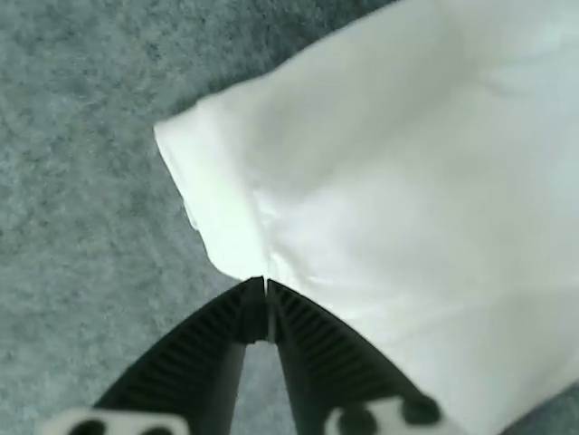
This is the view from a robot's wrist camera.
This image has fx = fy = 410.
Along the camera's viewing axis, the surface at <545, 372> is 19.7 cm out.
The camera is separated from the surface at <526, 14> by 15.7 cm.
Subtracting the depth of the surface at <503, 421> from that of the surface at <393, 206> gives -2.7 cm.
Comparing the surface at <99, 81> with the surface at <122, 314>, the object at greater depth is the surface at <122, 314>.
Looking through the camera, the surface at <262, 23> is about 16.3 cm away.
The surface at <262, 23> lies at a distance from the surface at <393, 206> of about 9.3 cm.
